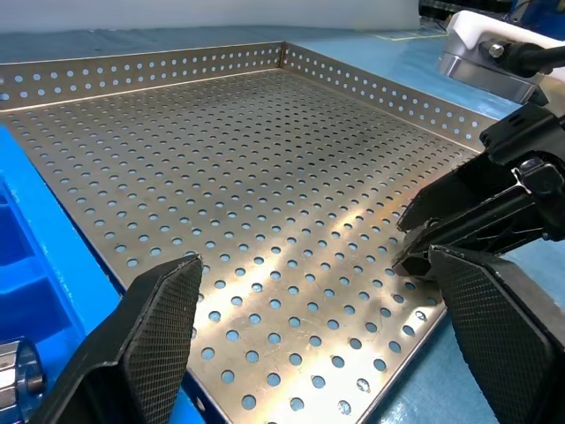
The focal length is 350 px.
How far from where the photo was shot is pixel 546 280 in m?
0.24

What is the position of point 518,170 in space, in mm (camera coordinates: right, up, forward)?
(104, 21, 153)

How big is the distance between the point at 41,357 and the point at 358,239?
18.6 centimetres

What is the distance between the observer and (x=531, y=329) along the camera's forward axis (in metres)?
0.06

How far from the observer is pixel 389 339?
0.18m

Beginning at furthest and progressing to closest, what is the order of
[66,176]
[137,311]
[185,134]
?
1. [185,134]
2. [66,176]
3. [137,311]

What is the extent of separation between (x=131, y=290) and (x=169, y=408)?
0.03 metres

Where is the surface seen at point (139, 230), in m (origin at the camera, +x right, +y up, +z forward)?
(-0.091, -0.009, 0.216)

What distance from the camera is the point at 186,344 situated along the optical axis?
88 mm

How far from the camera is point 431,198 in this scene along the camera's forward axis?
225 mm

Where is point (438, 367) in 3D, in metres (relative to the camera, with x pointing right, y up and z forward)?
(0.079, -0.078, 0.178)

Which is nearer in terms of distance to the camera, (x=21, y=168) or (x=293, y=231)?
(x=21, y=168)

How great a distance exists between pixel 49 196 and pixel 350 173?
22.9 cm

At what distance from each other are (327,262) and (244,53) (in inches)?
14.78

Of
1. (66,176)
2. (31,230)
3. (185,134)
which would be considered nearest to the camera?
(31,230)

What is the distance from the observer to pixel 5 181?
156 millimetres

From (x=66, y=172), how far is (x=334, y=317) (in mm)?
217

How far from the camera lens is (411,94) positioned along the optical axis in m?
0.42

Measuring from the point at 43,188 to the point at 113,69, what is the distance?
0.27 m

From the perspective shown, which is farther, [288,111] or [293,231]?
[288,111]

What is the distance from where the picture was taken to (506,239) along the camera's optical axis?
165 millimetres

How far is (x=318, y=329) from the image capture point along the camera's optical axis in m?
0.18
